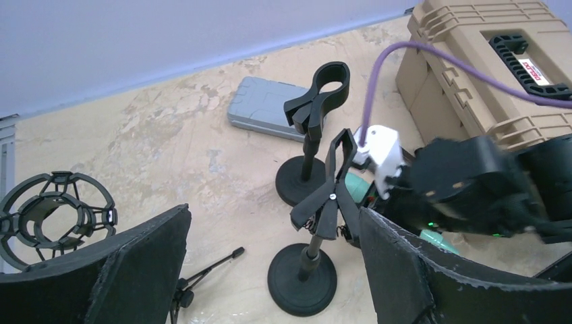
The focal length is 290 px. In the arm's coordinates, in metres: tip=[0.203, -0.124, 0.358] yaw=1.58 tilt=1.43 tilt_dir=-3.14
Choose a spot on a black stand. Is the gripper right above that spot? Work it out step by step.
Black stand: at (301, 175)
Spot straight below the gripper: (278, 307)
Gap right in the image ≈ 0.038 m
Gap up in the image ≈ 0.215 m
Image right, in the arm's axes = (cos(yaw), sin(yaw)) = (cos(1.58), sin(1.58)) = (-0.009, 1.000)
Image up, in the arm's axes = (-sin(yaw), cos(yaw)) = (-1.000, -0.009)
Move = gap right × image right + gap up × image up = 0.038 × (-0.009, 1.000) + 0.215 × (-1.000, -0.009) = (-0.215, 0.036) m
Goal = tip + move = (0.203, -0.124) + (-0.215, 0.036) = (-0.012, -0.088) m
Length of the move = √((-0.215)² + 0.036²) = 0.218 m
Lined up (within 0.02 m)? 0.218 ≥ 0.02, so no
